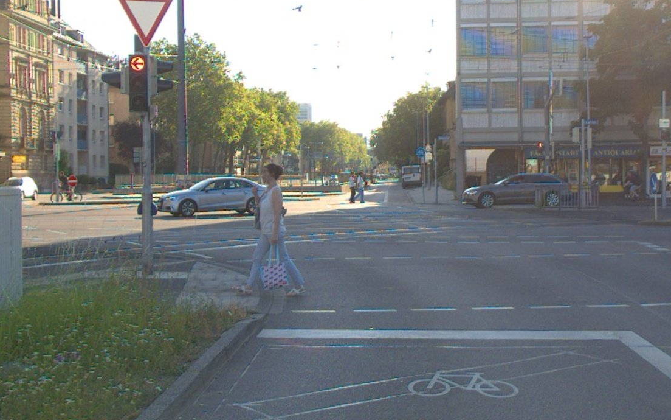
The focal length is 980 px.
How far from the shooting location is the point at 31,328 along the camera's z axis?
7.29 m

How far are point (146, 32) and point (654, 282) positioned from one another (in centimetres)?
815

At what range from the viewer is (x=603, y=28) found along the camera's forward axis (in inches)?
2012

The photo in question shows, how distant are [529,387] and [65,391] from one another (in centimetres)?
323

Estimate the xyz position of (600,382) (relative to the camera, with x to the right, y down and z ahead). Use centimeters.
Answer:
(197, 122, 721)

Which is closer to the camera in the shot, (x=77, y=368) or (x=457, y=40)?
(x=77, y=368)

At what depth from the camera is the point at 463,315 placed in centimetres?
1067

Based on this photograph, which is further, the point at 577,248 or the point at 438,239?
the point at 438,239

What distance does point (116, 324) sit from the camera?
7.82 metres

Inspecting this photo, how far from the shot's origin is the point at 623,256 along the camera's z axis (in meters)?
17.6

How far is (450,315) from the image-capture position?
1079 centimetres

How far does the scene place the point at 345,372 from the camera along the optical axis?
7.62 m

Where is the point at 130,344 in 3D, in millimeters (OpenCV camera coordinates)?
(-1366, 856, 6729)

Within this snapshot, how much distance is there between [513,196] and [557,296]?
30575 mm

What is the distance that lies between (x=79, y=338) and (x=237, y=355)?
4.48ft

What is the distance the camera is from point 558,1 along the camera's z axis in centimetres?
5673

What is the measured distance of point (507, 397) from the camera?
6.71 meters

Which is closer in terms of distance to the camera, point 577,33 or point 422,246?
point 422,246

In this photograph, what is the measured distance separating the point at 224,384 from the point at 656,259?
1149 cm

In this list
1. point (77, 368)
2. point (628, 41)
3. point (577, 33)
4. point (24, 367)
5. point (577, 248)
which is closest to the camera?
point (77, 368)

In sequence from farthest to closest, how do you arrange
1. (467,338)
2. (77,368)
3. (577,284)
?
(577,284) → (467,338) → (77,368)

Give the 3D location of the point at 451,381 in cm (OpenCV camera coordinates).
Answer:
(87, 122, 732)

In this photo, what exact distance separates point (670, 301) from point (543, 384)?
5.03 metres
